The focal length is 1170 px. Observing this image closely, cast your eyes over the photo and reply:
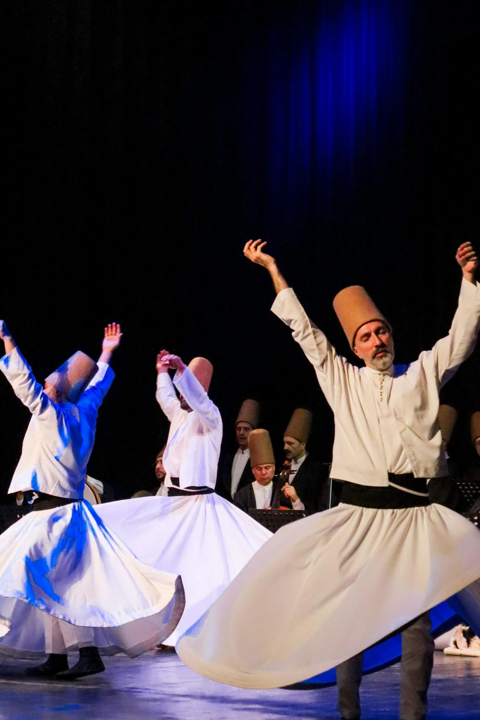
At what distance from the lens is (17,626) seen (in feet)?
18.8

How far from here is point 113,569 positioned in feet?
18.4

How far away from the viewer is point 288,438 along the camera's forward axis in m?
9.59

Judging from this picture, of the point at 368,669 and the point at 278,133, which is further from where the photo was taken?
the point at 278,133

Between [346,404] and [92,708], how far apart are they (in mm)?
1607

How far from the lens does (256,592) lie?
13.4ft

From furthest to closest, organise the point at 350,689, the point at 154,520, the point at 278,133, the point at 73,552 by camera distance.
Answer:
1. the point at 278,133
2. the point at 154,520
3. the point at 73,552
4. the point at 350,689

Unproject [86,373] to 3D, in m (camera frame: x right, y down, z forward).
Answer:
(-0.81, 0.07, 6.13)

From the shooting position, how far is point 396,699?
5.05 meters

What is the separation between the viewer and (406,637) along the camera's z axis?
13.0ft

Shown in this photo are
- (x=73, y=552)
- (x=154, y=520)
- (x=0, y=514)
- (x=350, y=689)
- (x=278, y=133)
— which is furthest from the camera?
(x=278, y=133)

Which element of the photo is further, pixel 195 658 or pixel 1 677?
pixel 1 677

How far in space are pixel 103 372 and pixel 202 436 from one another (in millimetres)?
1297

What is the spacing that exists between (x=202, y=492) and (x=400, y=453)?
11.2 ft

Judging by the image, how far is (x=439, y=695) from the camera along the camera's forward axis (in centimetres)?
523

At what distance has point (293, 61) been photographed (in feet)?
34.5

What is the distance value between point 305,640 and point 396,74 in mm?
6926

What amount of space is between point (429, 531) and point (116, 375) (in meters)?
7.44

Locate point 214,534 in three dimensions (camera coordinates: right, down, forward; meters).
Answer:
(-0.15, 1.05, 7.08)

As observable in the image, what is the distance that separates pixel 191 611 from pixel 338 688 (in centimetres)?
242

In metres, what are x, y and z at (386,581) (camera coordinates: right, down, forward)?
(0.48, 0.72, 3.86)

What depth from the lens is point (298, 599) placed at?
4003mm
